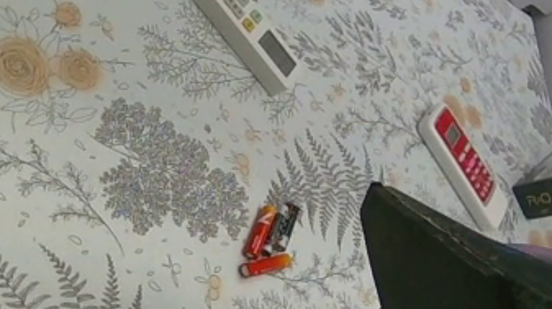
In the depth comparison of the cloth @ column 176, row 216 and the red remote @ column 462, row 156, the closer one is the cloth.
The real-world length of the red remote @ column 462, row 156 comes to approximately 13 centimeters.
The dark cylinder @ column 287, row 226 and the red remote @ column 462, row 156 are 27 centimeters apart.
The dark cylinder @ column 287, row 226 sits 47 centimeters from the camera.
